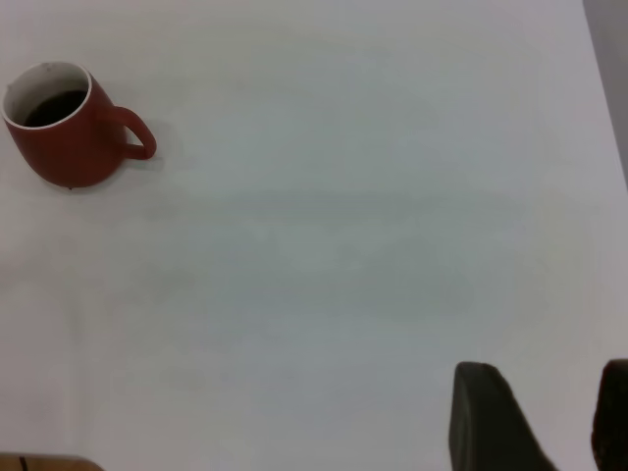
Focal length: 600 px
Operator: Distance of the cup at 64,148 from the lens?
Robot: about 51.1 cm
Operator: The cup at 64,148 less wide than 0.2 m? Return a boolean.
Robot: true
